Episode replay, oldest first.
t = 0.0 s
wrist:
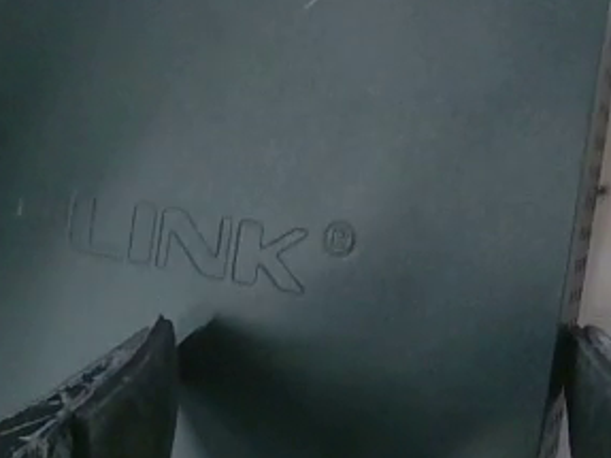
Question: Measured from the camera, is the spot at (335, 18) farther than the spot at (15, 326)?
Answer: nope

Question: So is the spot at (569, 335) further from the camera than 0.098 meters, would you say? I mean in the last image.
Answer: yep

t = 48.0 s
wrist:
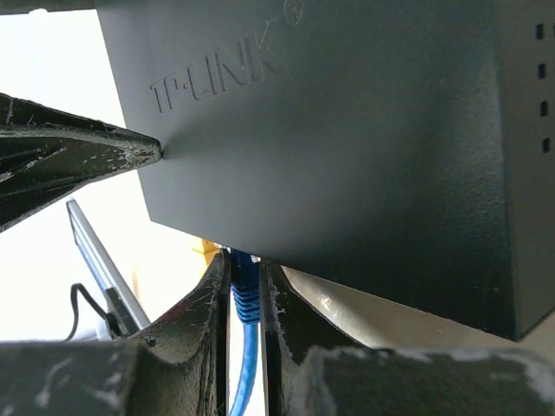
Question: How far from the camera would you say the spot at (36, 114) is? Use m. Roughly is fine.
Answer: That's 0.11 meters.

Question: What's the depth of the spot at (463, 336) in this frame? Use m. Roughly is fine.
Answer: Roughly 0.10 meters from the viewpoint.

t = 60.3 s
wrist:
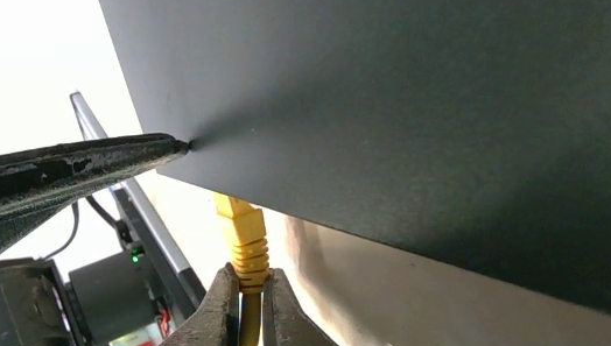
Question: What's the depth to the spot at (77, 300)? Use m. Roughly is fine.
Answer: The spot at (77, 300) sits about 0.36 meters away.

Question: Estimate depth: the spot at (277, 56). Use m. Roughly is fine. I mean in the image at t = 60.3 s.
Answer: 0.08 meters, roughly.

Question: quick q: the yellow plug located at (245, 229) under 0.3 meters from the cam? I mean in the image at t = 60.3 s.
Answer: yep

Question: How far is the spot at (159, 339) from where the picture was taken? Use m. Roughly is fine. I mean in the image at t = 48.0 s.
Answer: Roughly 0.07 meters.

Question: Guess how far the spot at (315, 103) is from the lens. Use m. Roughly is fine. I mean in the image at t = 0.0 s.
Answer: Around 0.14 meters.

